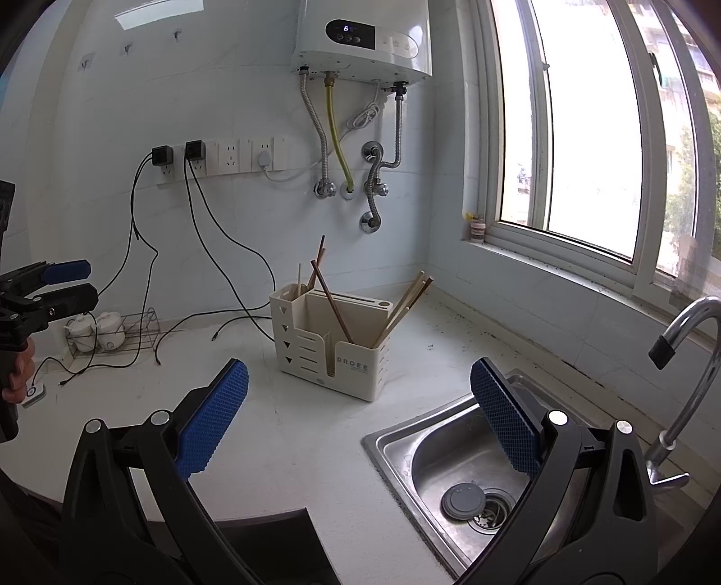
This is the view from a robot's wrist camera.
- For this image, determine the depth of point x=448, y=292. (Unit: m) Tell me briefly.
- From where the picture was taken, point x=448, y=292 is about 0.848m away.
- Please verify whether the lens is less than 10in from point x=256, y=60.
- no
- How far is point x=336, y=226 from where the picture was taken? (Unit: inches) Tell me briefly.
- In camera coordinates, point x=336, y=226 has a depth of 30.2in.
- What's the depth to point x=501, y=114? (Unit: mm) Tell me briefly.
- Point x=501, y=114 is at a depth of 604mm.
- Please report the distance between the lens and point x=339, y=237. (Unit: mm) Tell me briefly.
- Seen from the camera, point x=339, y=237 lies at a depth of 783mm.
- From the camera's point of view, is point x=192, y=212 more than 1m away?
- no
